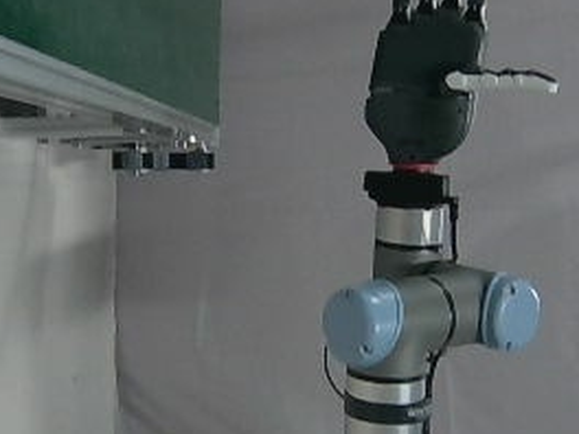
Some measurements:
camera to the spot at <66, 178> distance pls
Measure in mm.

approx. 1241 millimeters

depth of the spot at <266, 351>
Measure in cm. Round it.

approx. 148 centimeters

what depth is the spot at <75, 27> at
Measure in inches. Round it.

approx. 25 inches

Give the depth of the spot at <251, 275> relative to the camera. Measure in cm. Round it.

approx. 148 centimeters

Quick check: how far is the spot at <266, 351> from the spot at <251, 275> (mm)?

approx. 114 millimeters

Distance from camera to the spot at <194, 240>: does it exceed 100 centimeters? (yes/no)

yes

